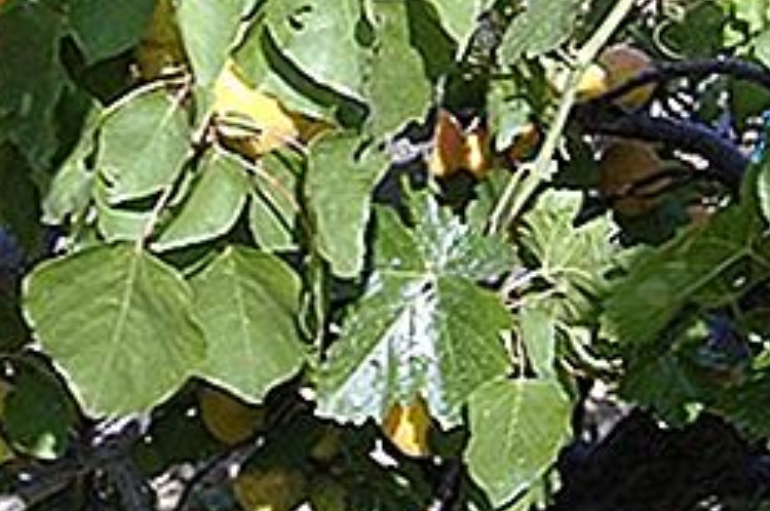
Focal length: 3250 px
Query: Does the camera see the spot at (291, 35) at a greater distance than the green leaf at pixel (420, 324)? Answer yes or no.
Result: No.
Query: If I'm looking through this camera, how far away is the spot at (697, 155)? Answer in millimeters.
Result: 1567 millimeters.
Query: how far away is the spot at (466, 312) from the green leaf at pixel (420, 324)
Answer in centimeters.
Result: 1.7 centimeters.
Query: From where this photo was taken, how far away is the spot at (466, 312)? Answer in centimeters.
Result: 116.4 centimeters.
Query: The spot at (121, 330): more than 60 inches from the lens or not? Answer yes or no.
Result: No.
